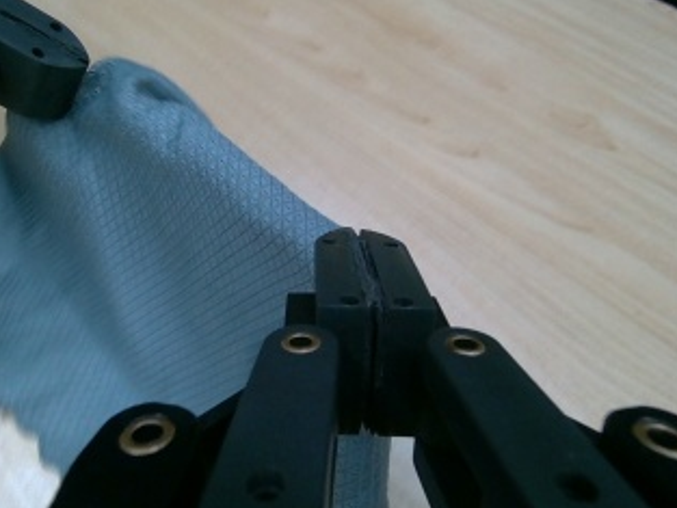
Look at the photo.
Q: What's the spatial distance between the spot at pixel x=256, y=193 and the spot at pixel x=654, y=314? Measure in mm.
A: approx. 180mm
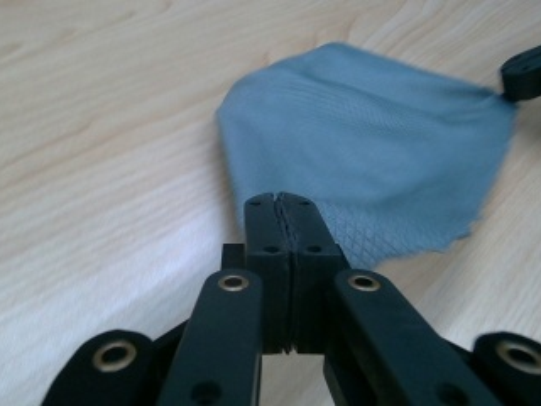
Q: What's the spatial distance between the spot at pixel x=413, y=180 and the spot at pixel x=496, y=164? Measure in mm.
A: approx. 59mm
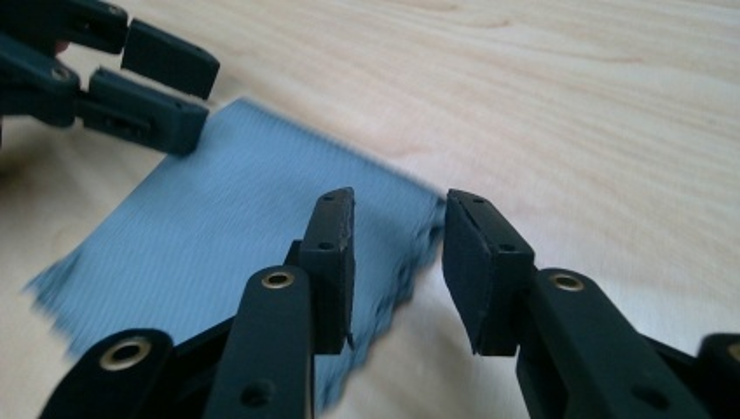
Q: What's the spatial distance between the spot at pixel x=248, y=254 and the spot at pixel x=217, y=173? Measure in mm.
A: approx. 44mm
